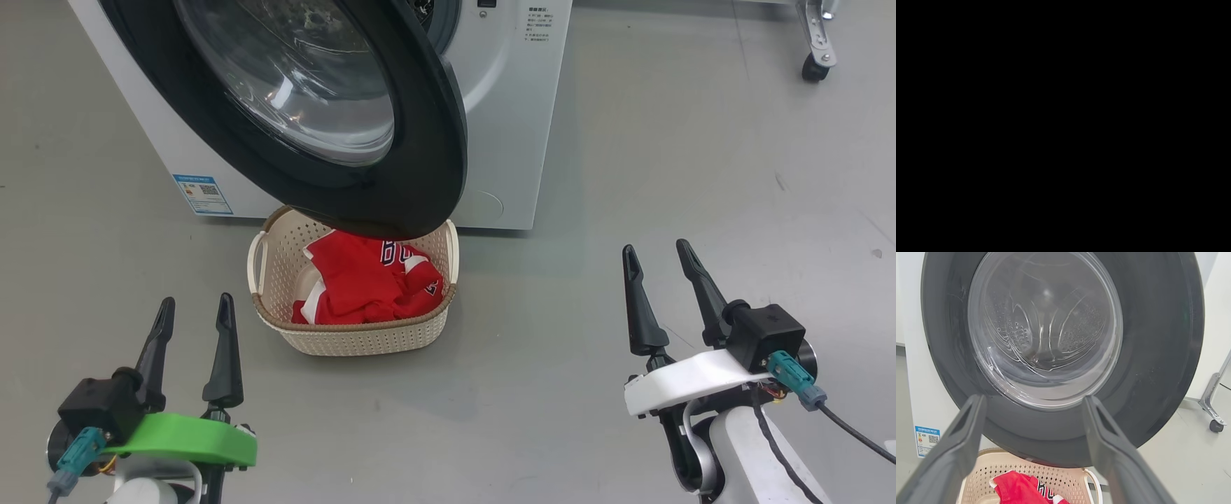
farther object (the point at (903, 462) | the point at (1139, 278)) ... point at (903, 462)
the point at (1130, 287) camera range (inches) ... 10.9
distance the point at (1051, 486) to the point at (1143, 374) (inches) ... 13.7
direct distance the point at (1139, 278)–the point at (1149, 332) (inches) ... 2.3
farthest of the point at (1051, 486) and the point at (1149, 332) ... point at (1051, 486)
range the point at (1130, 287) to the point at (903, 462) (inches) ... 24.6
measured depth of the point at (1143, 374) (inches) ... 11.5
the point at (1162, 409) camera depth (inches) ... 11.2
